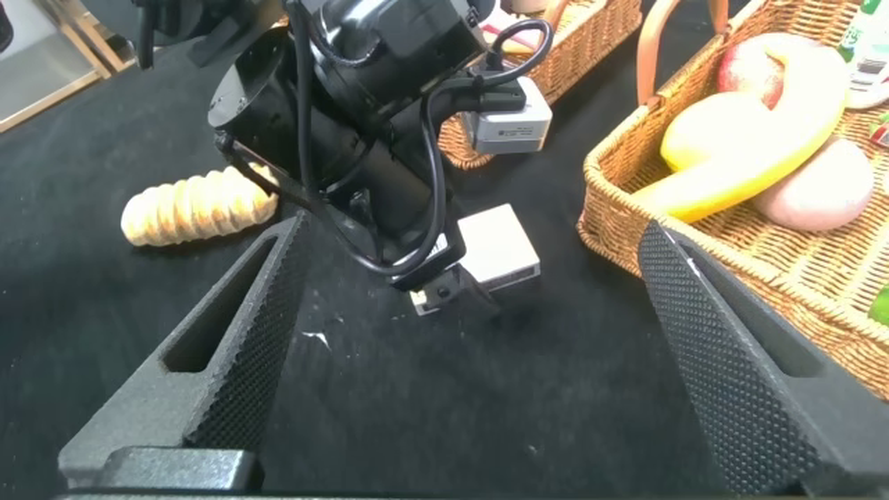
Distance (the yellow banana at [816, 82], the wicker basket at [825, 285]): 5.4 inches
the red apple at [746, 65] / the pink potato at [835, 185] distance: 4.6 inches
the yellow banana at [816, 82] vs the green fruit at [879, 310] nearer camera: the green fruit
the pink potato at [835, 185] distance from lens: 11.5 inches
